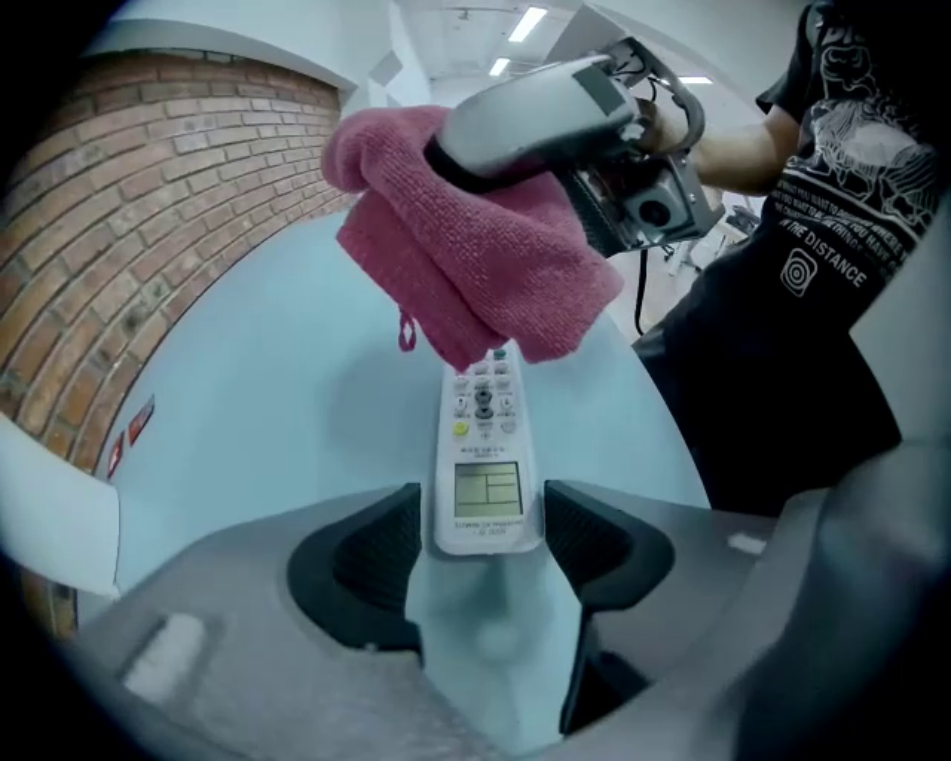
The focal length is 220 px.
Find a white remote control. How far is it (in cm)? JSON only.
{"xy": [488, 461], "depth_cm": 10.7}
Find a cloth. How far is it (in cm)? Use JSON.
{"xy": [476, 251], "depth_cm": 6.6}
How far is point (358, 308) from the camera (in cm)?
21.5
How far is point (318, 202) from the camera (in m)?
0.76
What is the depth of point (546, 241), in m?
0.07
